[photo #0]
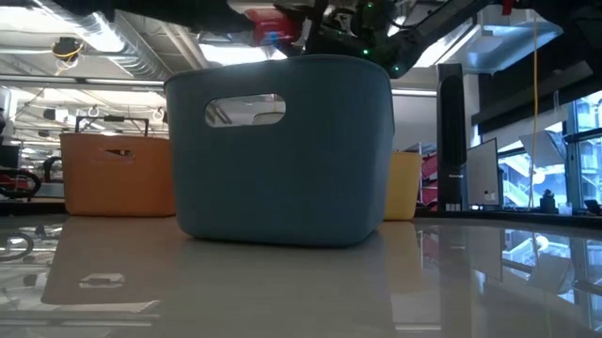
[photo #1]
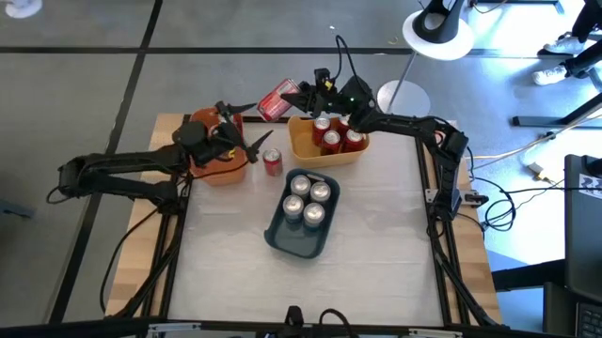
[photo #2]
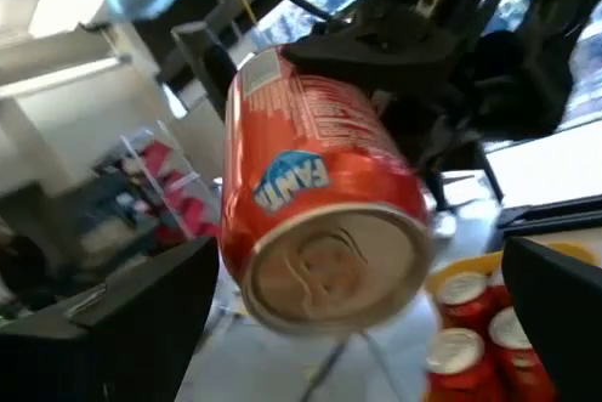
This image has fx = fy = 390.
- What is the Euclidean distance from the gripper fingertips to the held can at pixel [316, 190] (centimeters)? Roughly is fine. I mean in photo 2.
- About 2 centimeters from the held can at pixel [316, 190].
